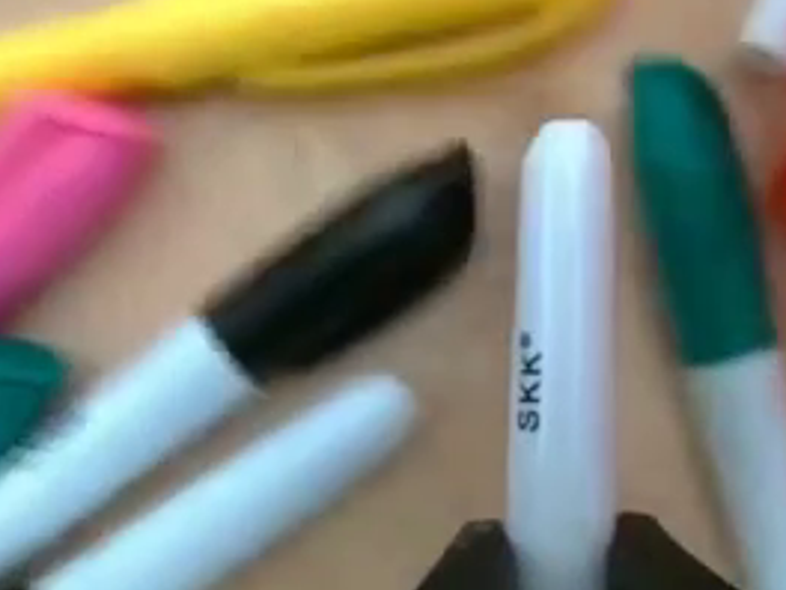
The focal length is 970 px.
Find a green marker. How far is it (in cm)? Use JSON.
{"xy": [692, 177], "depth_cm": 11.8}
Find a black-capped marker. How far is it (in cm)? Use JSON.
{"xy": [373, 257], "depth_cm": 11.6}
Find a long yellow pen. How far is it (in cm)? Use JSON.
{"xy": [427, 4], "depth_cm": 11.7}
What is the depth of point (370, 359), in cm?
12.7
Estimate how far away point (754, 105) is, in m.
0.127
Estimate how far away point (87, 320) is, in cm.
12.7
